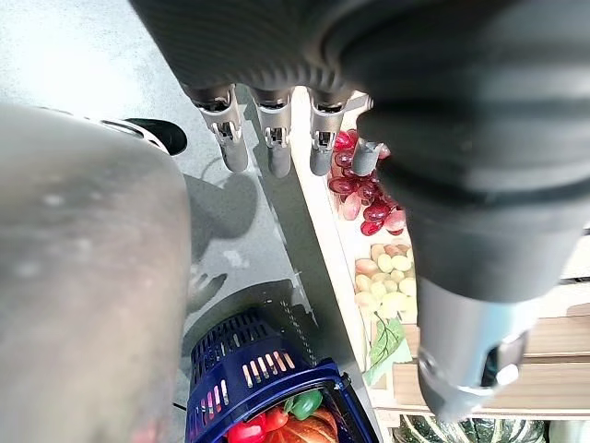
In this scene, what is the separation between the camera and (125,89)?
0.585 meters

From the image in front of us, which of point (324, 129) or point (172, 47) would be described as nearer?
point (172, 47)

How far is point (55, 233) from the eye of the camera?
123 mm

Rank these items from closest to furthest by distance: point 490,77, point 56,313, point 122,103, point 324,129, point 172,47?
point 490,77
point 172,47
point 56,313
point 324,129
point 122,103

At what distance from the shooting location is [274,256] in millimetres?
851

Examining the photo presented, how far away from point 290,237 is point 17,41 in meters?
0.692

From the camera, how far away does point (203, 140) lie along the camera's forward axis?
2.166 ft

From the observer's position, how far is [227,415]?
17.88 inches

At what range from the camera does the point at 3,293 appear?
0.323ft

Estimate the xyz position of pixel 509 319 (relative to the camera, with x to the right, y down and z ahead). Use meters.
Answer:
(0.048, 0.018, 0.067)

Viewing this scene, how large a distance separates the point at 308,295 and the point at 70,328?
0.778 meters

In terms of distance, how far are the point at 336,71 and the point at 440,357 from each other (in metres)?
0.080

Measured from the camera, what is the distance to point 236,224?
0.761m

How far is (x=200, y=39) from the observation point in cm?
6.8

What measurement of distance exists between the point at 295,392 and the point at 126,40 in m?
0.726

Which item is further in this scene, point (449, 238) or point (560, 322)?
point (560, 322)

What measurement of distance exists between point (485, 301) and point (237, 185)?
2.313 ft

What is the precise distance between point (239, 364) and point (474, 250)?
56.0cm

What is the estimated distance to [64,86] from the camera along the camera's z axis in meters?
0.552

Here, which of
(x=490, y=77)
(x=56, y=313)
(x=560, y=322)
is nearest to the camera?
(x=490, y=77)

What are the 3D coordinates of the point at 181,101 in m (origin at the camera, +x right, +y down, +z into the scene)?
(-0.259, -0.299, 0.624)

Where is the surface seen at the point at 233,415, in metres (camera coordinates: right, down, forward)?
(-0.105, 0.275, 0.451)

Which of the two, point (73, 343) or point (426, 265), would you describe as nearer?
point (426, 265)
